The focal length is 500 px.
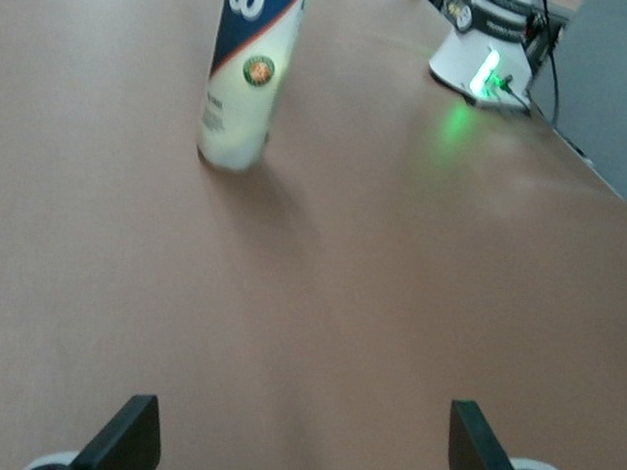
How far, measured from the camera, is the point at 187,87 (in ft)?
2.083

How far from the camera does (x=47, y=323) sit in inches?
13.52

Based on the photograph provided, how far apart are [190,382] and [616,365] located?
423 mm

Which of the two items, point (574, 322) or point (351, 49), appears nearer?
point (574, 322)

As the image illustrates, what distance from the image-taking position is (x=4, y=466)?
0.901 feet

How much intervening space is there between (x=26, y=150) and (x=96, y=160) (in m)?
0.059

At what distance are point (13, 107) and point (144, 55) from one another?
0.208m

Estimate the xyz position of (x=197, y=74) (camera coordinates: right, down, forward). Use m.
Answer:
(-0.155, -0.214, 0.669)

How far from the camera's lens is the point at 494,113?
36.25 inches

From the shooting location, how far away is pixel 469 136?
803mm

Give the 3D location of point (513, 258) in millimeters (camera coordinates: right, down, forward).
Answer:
(239, 28, 577)

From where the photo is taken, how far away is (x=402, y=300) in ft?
1.531

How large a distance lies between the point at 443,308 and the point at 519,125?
574 mm

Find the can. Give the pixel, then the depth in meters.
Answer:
(250,54), 0.447 meters

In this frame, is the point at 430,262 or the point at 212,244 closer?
the point at 212,244

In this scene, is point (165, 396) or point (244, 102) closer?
point (165, 396)

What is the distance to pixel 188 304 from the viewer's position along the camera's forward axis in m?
0.389

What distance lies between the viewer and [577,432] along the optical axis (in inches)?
16.16
